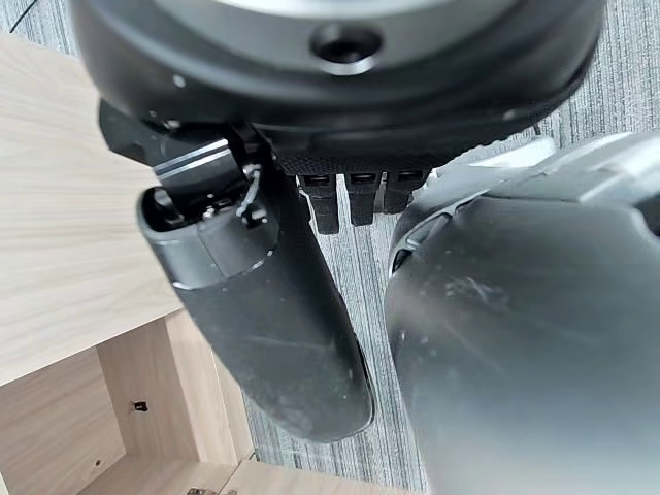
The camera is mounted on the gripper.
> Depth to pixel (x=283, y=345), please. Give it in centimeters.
7.8 cm
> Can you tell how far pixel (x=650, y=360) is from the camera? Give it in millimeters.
62 mm
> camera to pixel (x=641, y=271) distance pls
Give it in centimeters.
6.2 cm
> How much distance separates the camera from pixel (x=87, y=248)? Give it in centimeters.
37.5 cm
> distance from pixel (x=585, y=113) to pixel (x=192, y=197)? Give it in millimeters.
577 mm
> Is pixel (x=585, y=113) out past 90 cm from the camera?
no
